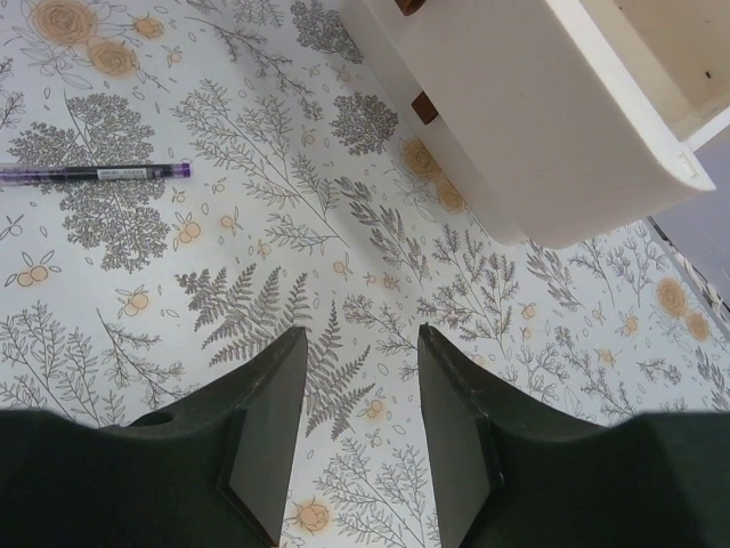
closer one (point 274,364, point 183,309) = Point 274,364.
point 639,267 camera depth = 44 centimetres.
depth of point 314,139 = 36 centimetres.
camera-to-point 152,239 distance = 30 centimetres.
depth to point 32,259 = 28 centimetres.
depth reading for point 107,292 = 29 centimetres.
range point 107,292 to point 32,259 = 5 centimetres.
